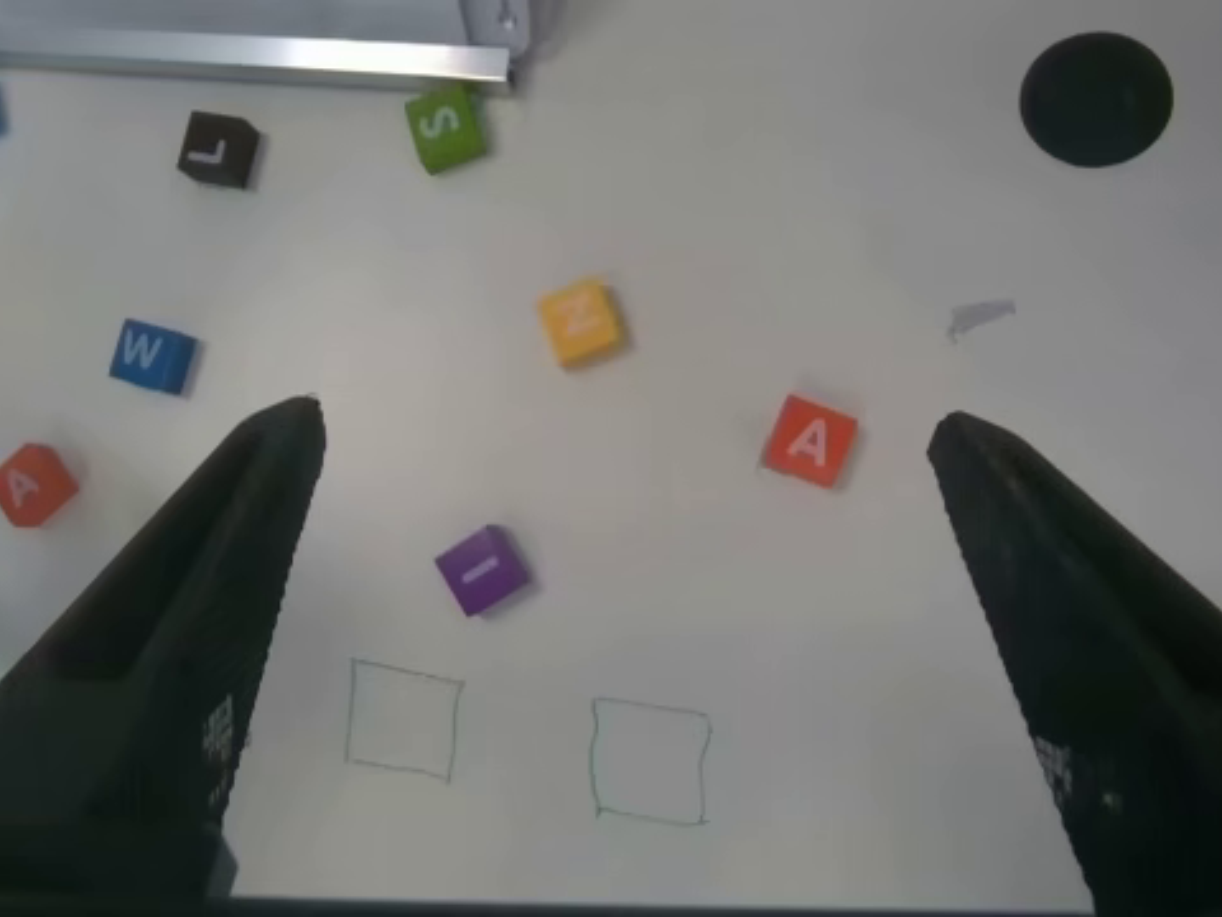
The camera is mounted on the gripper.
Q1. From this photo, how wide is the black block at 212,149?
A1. Measured across, the black block at 212,149 comes to 1.3 inches.

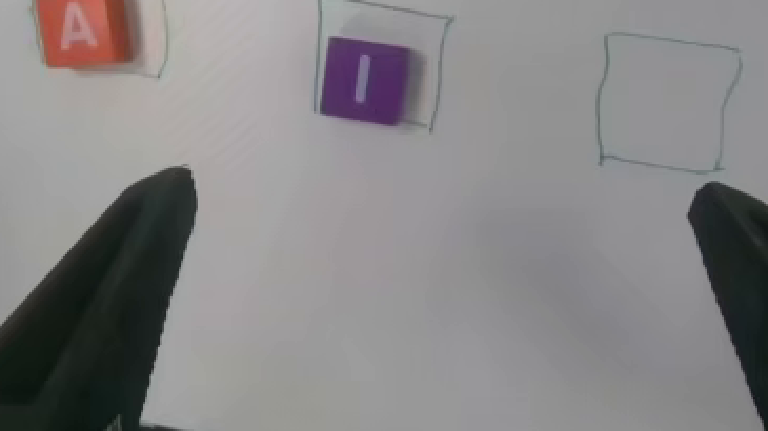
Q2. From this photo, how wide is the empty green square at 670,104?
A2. Measured across, the empty green square at 670,104 comes to 1.9 inches.

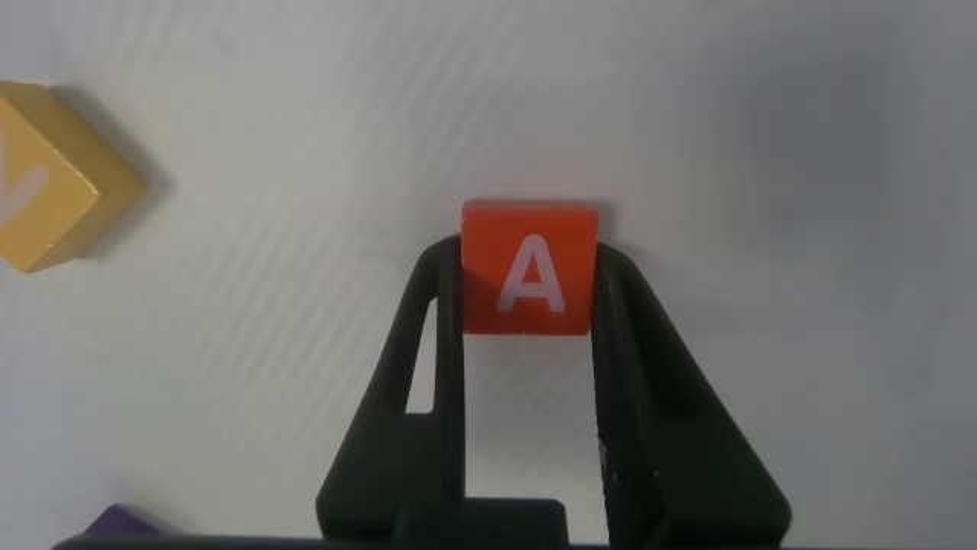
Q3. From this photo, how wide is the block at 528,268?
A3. Measured across, the block at 528,268 comes to 1.2 inches.

